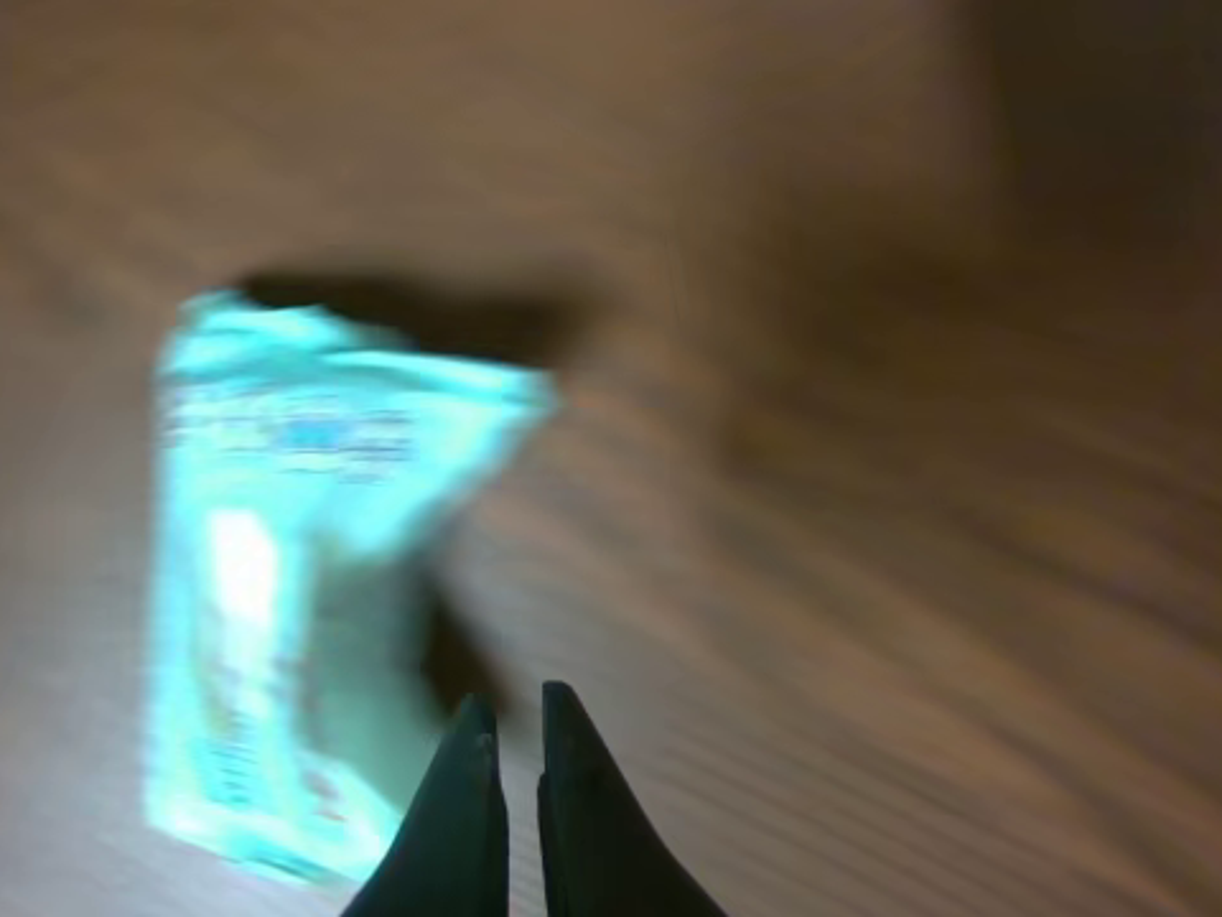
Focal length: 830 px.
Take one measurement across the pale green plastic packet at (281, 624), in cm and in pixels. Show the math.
True span ≈ 12.8 cm
Edge pixels: (213, 850), (372, 329)
Span in pixels = sqrt((372 - 213)^2 + (850 - 329)^2) = 545 px
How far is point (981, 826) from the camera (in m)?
0.174
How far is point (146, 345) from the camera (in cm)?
18.8
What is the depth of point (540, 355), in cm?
17.7
